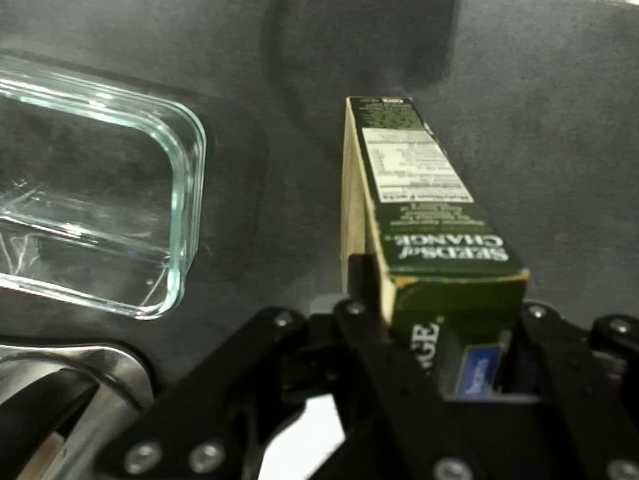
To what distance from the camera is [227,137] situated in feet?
0.978

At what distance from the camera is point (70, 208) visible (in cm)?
33.4

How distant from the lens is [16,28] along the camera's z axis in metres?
0.283

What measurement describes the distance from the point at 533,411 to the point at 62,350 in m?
0.371

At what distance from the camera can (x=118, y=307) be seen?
0.976 ft

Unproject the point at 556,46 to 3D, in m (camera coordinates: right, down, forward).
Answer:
(0.123, -0.101, 0.250)

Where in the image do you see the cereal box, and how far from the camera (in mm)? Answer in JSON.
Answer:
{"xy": [425, 213], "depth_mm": 131}

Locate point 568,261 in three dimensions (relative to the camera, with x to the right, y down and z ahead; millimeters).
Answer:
(155, 13, 301)

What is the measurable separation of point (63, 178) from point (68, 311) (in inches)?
4.51

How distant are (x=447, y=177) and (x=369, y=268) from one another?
0.138ft

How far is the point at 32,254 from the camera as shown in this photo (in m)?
0.320

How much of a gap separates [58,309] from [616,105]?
1.315 feet

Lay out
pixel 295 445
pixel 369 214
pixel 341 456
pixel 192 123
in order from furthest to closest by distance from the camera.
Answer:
pixel 295 445 > pixel 192 123 > pixel 369 214 > pixel 341 456

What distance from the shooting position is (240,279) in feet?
1.137

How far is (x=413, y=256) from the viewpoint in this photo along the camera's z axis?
0.112 m

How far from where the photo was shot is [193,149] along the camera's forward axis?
0.268 meters

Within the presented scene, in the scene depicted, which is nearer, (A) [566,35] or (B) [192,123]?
(A) [566,35]
